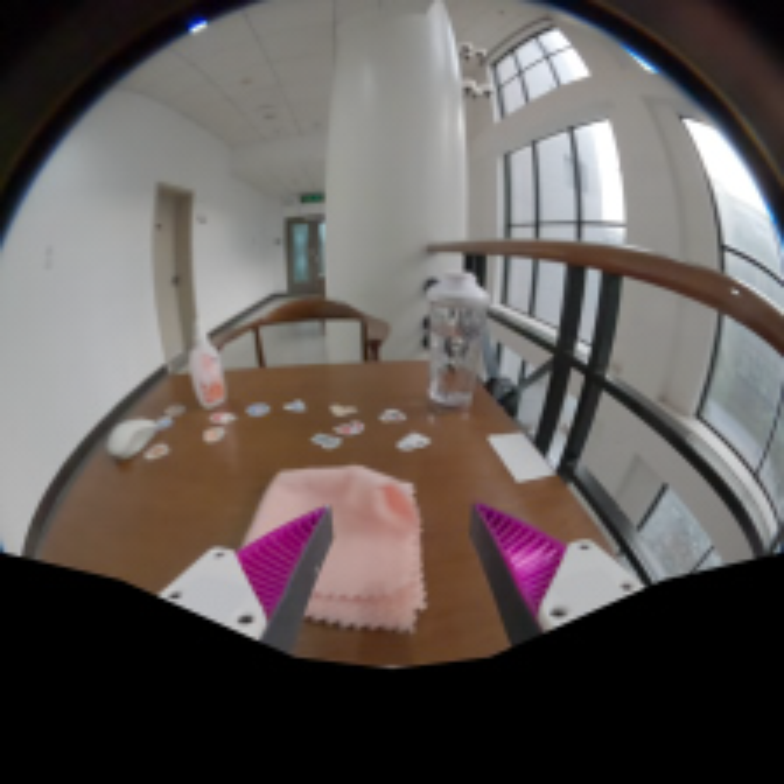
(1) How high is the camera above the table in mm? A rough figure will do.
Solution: 230 mm
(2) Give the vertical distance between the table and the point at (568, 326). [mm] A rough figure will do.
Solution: 128 mm
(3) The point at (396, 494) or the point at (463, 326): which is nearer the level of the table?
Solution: the point at (396, 494)
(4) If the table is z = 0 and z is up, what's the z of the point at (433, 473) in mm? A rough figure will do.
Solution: 0 mm
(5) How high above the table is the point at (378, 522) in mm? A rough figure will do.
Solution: 26 mm
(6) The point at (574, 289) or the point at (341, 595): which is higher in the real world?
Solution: the point at (574, 289)
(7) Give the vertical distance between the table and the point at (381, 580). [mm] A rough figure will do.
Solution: 18 mm
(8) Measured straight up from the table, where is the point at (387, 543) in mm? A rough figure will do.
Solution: 18 mm
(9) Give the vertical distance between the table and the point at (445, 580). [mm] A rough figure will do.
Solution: 0 mm
